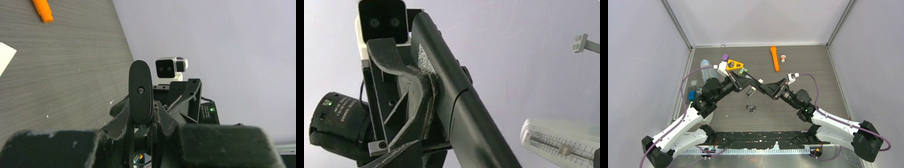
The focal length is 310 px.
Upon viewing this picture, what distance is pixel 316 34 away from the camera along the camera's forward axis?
79.1 centimetres

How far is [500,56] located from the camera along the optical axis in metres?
0.745

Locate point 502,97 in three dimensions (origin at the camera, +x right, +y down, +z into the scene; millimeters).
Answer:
(123, 33, 756)

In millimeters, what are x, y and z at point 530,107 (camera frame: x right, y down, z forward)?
(193, 58, 750)

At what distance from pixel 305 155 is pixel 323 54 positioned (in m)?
0.255

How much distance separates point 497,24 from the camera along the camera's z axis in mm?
738

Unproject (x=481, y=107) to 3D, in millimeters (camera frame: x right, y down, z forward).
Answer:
(14, 11, 151)

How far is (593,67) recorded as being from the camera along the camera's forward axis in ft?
2.358

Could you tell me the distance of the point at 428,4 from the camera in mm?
752

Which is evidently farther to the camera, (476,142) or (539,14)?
(539,14)

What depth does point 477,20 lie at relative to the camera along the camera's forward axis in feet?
2.436

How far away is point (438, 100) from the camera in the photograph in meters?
0.186

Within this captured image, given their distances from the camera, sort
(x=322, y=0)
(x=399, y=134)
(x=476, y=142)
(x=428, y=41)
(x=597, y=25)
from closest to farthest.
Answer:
(x=476, y=142), (x=428, y=41), (x=399, y=134), (x=597, y=25), (x=322, y=0)

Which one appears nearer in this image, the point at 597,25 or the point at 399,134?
the point at 399,134

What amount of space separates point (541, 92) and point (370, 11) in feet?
1.738

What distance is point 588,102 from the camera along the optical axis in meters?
0.730

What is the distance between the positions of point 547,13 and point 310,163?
68.1 centimetres

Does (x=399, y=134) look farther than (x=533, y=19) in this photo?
No

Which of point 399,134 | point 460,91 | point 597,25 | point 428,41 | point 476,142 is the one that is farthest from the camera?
point 597,25

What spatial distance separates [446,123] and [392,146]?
70mm

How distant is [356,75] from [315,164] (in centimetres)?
24.9

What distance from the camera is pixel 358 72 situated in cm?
78.9

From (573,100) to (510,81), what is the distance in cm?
16.4
